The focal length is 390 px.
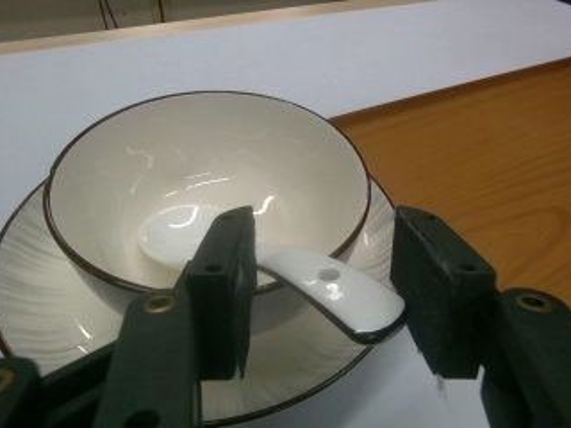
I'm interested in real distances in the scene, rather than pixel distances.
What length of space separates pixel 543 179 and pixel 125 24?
4.571 ft

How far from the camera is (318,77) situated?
359 mm

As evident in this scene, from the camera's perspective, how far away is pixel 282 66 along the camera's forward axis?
370 millimetres

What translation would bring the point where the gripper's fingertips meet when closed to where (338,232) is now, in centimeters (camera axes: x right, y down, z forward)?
(1.0, 0.1, 4.1)

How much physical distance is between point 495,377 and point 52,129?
0.999 feet

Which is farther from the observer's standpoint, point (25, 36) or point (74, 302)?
point (25, 36)

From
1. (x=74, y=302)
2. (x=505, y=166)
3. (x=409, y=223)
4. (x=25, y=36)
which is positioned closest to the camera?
(x=409, y=223)

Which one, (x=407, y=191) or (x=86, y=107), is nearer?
(x=407, y=191)

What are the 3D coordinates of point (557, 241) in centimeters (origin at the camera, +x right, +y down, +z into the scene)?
(15.8, 1.6, 22.2)

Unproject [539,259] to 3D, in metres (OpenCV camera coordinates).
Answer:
(0.140, 0.025, 0.211)

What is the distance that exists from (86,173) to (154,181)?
0.03 m

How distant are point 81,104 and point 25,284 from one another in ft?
0.63

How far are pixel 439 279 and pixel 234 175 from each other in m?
0.13

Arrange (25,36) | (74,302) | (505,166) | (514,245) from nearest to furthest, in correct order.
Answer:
(74,302)
(514,245)
(505,166)
(25,36)

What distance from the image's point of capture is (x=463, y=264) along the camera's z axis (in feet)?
0.24

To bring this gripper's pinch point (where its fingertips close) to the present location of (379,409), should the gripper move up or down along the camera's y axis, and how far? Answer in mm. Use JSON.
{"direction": "down", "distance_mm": 71}

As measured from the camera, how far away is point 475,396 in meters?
0.16

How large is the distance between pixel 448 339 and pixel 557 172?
260mm

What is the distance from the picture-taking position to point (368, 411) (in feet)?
0.50

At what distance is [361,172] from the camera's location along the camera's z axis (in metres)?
0.15

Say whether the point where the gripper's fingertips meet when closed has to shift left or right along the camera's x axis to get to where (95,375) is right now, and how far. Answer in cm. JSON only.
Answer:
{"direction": "left", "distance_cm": 4.3}

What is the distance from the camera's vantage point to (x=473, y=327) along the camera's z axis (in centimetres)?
7.2

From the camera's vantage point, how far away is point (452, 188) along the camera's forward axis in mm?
251

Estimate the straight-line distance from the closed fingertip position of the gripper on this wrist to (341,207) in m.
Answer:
0.04

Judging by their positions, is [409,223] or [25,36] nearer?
[409,223]

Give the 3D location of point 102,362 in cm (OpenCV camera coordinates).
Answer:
(-3.1, 2.6, 6.6)

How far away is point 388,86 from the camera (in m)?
0.36
